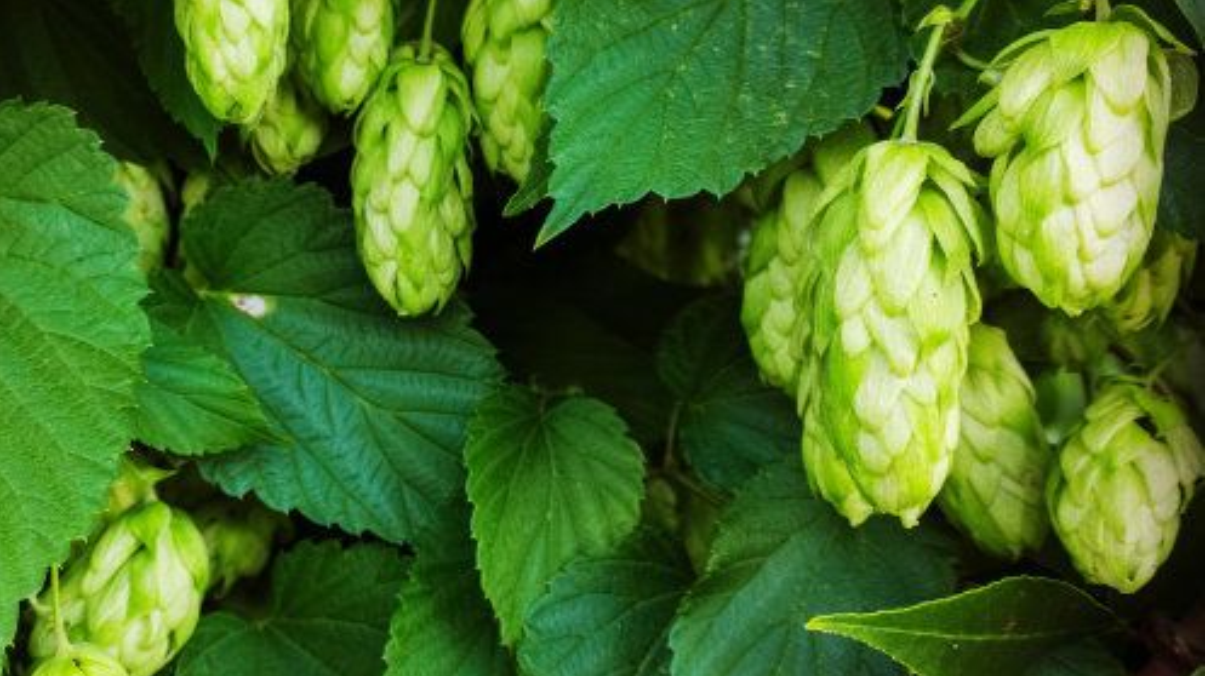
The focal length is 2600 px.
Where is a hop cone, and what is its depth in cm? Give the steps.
Location: (886, 330)
Edge pixels: (857, 524), (905, 141)
Apparent size = sqrt((905 - 857)^2 + (524 - 141)^2) = 386 px
True size ≈ 4.7 cm
Depth = focal length * true size / apparent size = 2600 * 4.7 / 386 = 31.7 cm
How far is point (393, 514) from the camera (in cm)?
37.1
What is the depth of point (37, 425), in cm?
33.2
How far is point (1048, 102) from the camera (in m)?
0.315
